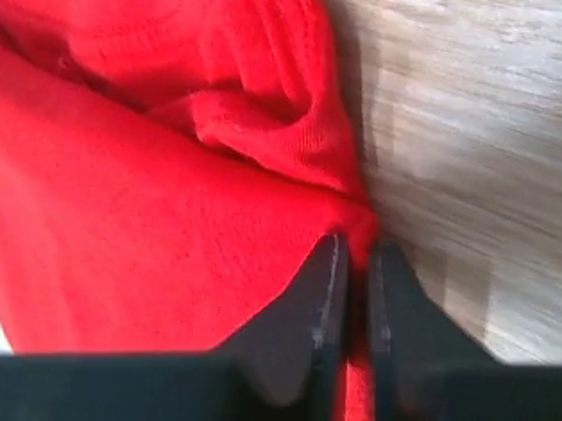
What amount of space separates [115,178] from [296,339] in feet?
0.377

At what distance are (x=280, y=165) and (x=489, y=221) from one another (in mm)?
47

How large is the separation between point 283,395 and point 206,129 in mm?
108

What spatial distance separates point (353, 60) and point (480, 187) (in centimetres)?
3.7

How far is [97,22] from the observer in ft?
0.645

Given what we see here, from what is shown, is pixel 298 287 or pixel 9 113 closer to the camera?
pixel 298 287

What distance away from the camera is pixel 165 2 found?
17.3 cm

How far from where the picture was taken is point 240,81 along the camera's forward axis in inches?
6.32

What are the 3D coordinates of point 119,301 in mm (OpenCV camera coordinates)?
(-50, 28, 231)

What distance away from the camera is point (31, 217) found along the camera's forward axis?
249 millimetres

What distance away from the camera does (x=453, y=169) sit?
5.26 inches

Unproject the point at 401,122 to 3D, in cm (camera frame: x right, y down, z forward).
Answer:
(2.4, -1.8, 13.9)

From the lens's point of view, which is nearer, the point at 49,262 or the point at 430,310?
the point at 430,310

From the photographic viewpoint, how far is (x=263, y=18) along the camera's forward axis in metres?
0.140

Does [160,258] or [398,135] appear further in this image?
[160,258]

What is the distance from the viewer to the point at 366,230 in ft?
0.490

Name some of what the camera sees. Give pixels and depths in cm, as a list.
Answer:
- red cloth (136,189): 18.9 cm

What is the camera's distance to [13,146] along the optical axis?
0.721 feet
